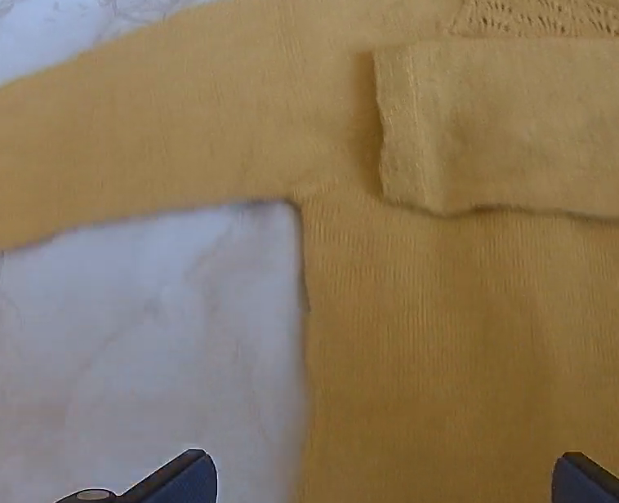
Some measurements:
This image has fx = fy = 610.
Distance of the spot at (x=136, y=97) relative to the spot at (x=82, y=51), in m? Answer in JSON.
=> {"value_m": 0.065}
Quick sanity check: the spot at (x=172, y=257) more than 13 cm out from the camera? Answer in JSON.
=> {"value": true}
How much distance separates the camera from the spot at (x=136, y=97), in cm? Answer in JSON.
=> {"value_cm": 26.8}
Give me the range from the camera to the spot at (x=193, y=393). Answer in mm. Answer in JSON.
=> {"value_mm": 193}
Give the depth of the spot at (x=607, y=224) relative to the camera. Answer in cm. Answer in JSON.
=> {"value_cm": 19.5}
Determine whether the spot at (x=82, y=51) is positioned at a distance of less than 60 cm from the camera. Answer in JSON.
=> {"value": true}
